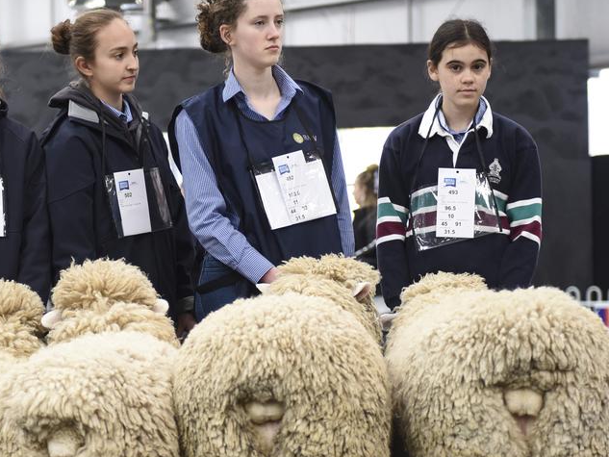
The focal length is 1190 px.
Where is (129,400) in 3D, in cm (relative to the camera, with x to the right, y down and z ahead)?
(-40, 39, 268)

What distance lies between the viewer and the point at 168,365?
2.87 m

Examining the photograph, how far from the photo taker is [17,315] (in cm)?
317

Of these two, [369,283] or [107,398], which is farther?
[369,283]

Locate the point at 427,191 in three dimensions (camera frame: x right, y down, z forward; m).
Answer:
(0.39, -0.11, 3.81)

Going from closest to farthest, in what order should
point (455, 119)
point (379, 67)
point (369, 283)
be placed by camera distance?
1. point (369, 283)
2. point (455, 119)
3. point (379, 67)

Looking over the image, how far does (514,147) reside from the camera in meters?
3.86

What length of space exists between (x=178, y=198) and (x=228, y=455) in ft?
4.70

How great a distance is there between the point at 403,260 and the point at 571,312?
42.3 inches

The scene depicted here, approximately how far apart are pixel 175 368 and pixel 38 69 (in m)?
11.2

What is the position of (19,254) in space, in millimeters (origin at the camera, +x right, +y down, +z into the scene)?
(-866, 78, 3593)

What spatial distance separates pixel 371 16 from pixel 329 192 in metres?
16.2

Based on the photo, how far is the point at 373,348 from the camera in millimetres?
2907

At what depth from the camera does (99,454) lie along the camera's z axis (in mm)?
2613

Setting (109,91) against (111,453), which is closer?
(111,453)

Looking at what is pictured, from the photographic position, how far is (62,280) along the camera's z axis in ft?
10.6

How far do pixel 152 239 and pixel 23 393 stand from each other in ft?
3.94

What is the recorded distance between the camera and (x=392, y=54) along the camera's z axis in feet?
44.9

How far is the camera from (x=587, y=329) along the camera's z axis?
279 centimetres

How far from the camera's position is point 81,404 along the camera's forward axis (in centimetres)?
261

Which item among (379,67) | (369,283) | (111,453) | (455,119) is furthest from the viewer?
(379,67)

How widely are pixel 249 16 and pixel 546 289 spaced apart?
1.34 meters

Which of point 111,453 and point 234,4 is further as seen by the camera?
point 234,4
